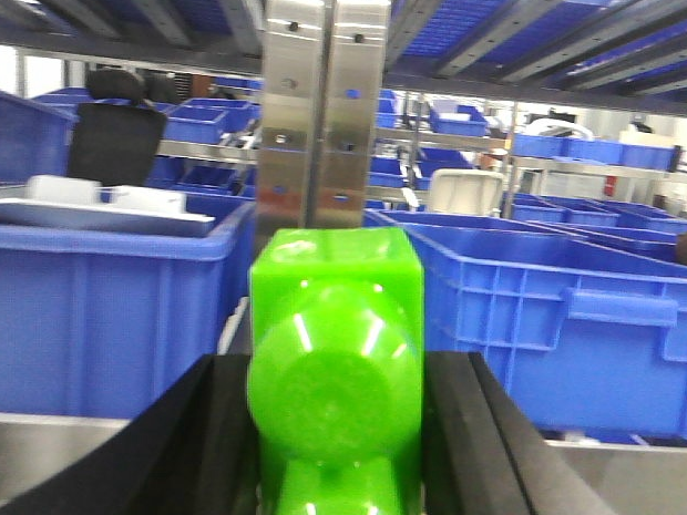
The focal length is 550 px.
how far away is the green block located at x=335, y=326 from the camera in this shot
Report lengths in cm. Its depth is about 8.8 cm.
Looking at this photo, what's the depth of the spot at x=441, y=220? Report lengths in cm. The camera is 110.3 cm from the spot at x=441, y=220.
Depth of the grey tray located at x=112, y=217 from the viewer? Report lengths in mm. 458 mm, roughly.
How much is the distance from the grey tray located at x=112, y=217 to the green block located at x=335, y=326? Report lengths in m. That's roughly 0.420 m.
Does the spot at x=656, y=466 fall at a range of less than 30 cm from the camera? no
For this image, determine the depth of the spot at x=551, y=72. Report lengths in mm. About 1178 mm.
